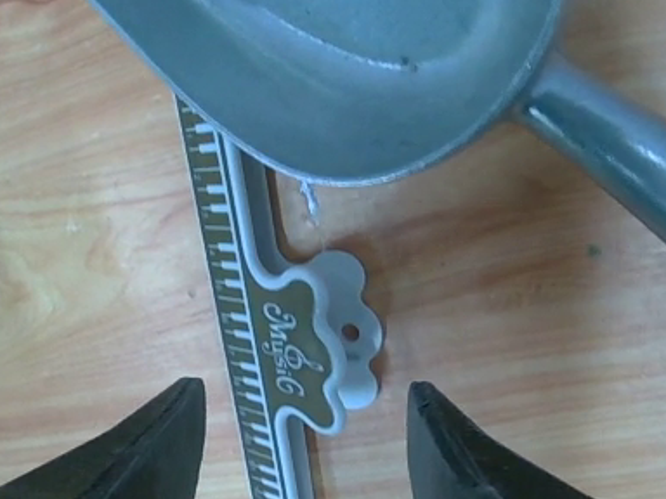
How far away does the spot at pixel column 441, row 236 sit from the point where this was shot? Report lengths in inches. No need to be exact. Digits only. 7
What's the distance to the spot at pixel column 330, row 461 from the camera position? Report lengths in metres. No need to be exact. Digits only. 0.20
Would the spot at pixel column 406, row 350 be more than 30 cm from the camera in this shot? No
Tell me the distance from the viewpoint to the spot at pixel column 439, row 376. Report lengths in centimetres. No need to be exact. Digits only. 18
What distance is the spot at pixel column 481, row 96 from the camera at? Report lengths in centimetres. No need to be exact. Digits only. 13
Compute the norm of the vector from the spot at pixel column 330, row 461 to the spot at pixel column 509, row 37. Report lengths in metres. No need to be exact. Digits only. 0.13
